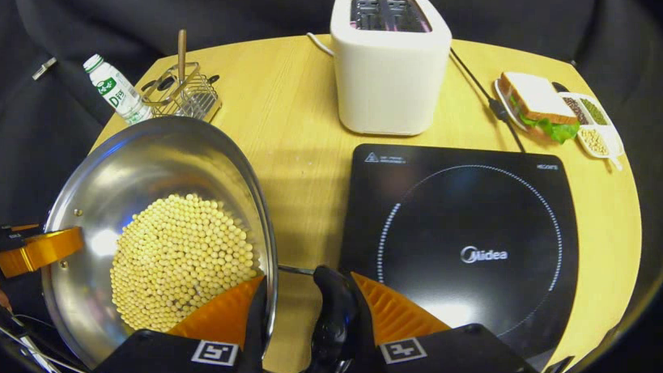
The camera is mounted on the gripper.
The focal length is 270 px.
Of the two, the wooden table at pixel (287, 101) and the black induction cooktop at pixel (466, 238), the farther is the wooden table.
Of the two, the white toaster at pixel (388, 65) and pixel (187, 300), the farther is the white toaster at pixel (388, 65).
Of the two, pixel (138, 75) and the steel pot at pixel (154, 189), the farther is pixel (138, 75).
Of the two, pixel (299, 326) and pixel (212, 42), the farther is pixel (212, 42).
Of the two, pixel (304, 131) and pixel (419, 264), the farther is pixel (304, 131).
